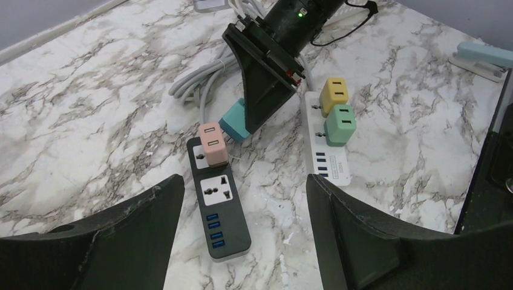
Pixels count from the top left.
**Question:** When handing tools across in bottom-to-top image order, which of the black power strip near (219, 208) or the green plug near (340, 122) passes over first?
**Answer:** The black power strip

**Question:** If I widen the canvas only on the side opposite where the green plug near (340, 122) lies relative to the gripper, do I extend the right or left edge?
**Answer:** Left

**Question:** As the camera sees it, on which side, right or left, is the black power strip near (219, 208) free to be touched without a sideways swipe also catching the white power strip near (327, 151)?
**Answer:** Left

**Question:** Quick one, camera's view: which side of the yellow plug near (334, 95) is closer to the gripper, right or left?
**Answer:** Left

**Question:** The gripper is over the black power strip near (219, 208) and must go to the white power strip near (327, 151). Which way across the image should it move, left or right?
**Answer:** Right

